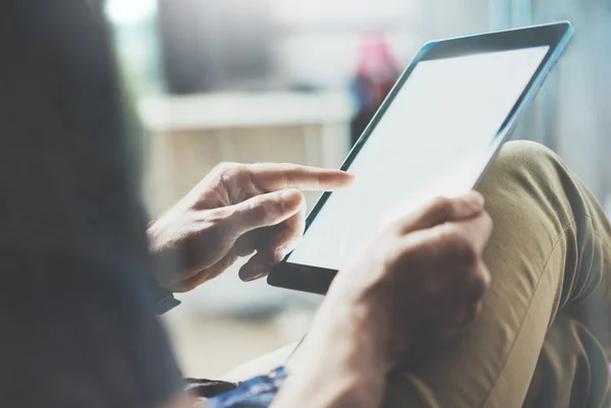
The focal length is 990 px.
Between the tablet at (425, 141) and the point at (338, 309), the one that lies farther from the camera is the tablet at (425, 141).
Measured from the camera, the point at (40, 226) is 37.6 centimeters away.
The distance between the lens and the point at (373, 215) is 57.9 centimeters.
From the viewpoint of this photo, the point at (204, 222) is 59.1 centimeters away.
